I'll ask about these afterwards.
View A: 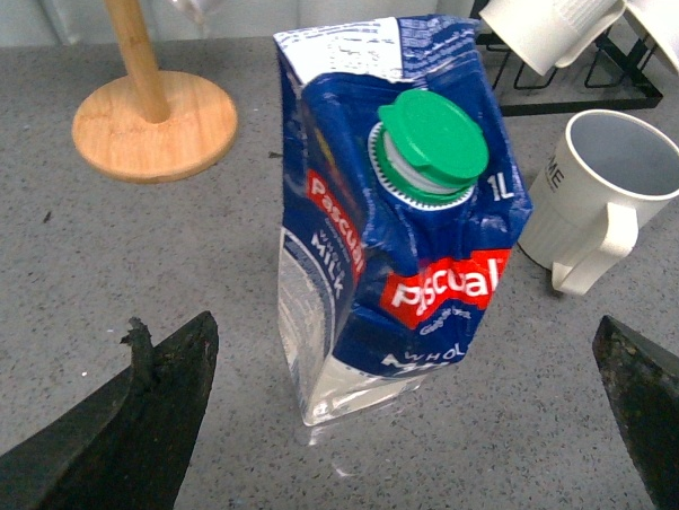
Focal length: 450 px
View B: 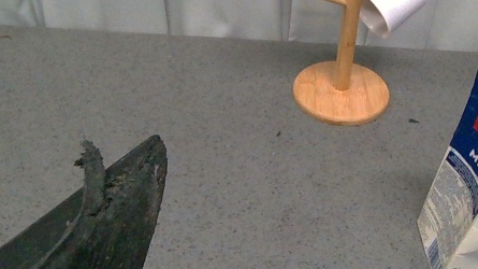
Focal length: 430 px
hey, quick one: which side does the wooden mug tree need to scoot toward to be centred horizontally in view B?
left
